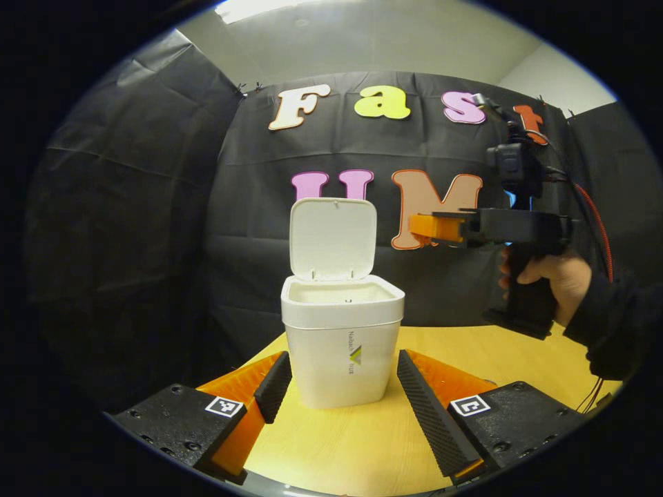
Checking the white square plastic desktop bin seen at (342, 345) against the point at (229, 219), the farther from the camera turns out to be the point at (229, 219).
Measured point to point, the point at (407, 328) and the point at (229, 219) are 87cm apart.
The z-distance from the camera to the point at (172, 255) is 69cm.
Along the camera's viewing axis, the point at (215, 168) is 88cm out.
